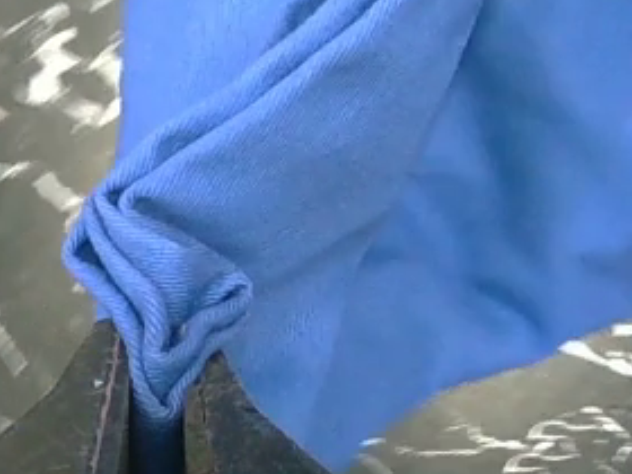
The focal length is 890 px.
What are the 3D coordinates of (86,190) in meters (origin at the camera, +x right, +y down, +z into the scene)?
(-0.074, -0.015, 0.281)

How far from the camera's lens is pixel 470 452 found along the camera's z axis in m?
0.291

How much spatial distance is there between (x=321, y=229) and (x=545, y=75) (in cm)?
10.9

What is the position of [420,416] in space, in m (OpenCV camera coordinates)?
(0.032, 0.057, 0.288)

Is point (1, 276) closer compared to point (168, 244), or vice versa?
point (168, 244)

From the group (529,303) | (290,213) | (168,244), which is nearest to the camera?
(168,244)

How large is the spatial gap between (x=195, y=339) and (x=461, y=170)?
5.57 inches

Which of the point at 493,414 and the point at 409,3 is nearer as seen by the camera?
the point at 409,3

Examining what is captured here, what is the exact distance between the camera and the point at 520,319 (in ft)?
0.869

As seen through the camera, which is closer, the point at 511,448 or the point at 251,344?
the point at 251,344

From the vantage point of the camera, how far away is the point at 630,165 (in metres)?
0.243

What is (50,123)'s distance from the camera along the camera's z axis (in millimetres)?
280

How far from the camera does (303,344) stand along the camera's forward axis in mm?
164

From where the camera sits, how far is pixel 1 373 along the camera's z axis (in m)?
0.281

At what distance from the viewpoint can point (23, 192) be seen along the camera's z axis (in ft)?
0.919

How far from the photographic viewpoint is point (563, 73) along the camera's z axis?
0.237 metres

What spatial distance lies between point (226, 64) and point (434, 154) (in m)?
0.115

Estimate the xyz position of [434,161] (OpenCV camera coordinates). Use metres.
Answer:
(0.031, -0.021, 0.249)

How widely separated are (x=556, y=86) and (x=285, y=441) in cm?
16.7

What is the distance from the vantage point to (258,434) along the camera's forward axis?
97mm

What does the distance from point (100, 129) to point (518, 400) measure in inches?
6.22

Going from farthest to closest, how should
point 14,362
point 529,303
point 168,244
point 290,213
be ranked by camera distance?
point 14,362 > point 529,303 > point 290,213 > point 168,244

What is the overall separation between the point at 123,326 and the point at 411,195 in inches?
5.49
